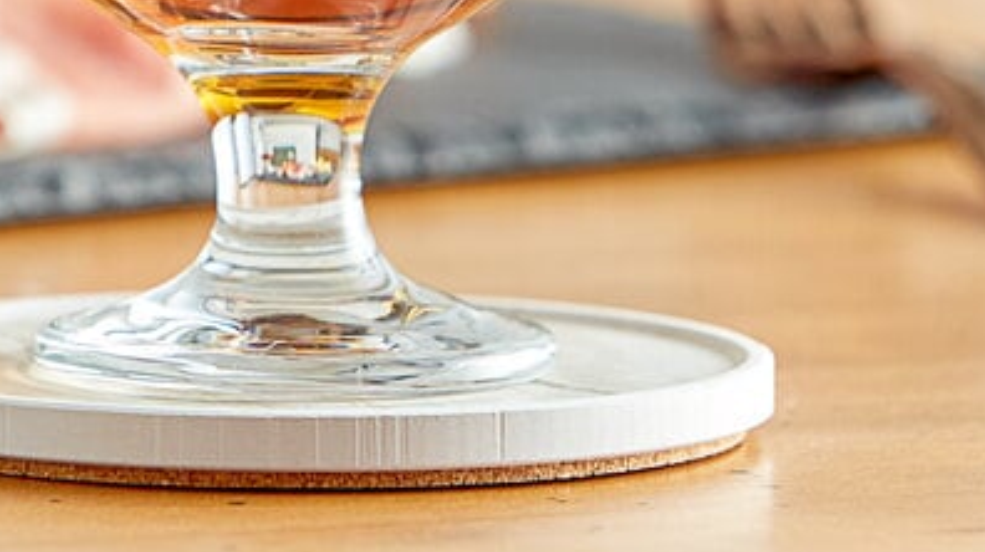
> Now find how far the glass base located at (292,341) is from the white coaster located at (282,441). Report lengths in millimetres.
23
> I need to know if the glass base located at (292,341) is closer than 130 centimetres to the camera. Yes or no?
Yes.
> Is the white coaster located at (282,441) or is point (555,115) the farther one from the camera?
point (555,115)
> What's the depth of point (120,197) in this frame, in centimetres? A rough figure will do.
76
